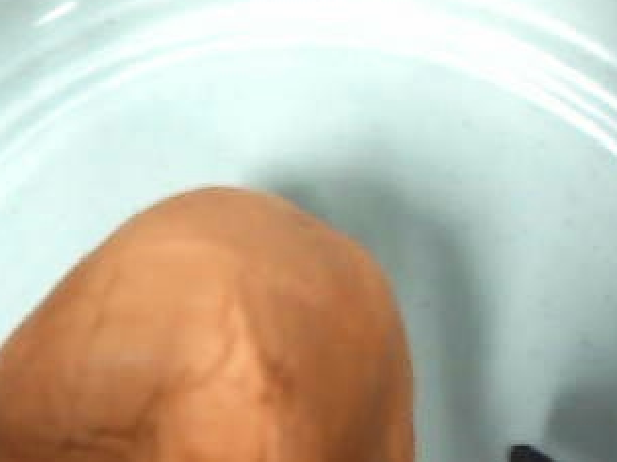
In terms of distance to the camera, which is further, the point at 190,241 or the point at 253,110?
the point at 253,110

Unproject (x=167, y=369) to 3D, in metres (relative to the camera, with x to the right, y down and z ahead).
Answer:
(-0.014, 0.014, 0.090)

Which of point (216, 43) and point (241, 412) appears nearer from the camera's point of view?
point (241, 412)

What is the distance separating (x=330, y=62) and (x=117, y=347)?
76 mm

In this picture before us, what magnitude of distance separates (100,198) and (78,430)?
0.073 meters

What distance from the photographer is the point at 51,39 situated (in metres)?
0.155

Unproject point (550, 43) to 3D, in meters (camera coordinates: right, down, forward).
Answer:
(0.036, -0.028, 0.143)

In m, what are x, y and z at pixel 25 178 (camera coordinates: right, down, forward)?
(-0.050, -0.009, 0.158)

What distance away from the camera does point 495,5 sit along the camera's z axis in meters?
0.144

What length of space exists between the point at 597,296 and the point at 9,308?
0.096 meters

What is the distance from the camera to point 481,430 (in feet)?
0.466

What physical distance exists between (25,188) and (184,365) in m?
0.081

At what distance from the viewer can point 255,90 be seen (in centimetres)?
15.4

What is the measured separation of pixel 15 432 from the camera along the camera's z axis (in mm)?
91

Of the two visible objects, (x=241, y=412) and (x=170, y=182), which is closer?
(x=241, y=412)

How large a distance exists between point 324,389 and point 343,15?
0.249 ft

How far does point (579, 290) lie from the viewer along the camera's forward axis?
0.467 feet

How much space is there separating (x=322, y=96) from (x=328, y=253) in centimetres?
5.1

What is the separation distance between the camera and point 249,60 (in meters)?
0.154

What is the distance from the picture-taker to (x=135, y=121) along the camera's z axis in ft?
0.515

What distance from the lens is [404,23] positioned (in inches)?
5.88
